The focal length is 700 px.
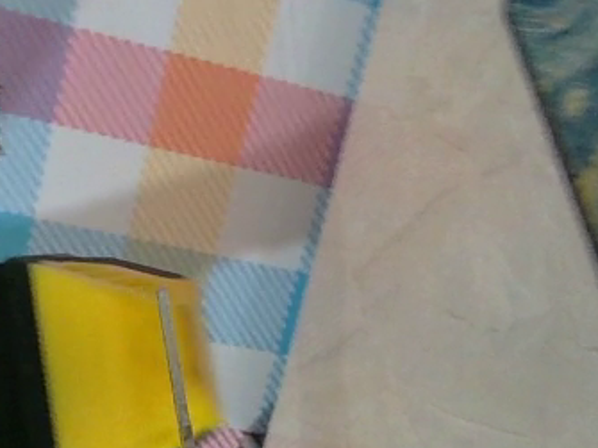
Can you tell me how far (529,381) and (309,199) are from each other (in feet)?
1.232

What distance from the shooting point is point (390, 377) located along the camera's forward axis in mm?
467

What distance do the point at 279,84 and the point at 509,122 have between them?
30.3 cm

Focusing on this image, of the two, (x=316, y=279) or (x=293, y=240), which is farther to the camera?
(x=293, y=240)

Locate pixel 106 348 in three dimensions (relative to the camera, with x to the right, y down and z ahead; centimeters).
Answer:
(-4.0, 2.6, 14.1)

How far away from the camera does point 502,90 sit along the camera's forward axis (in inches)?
16.62

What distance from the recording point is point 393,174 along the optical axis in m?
0.528

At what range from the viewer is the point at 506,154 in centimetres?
40.4

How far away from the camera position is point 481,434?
369mm

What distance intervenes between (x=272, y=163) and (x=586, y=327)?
1.313ft

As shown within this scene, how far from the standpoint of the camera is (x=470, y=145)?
0.439 metres

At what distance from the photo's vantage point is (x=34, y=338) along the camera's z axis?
0.164 metres

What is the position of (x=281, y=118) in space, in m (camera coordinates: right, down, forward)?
(-0.018, -0.100, 0.674)

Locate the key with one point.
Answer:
(177, 372)

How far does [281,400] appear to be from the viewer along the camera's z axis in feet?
2.086

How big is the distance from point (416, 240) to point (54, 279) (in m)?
0.342

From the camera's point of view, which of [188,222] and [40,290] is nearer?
[40,290]

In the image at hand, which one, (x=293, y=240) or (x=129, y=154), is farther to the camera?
(x=293, y=240)
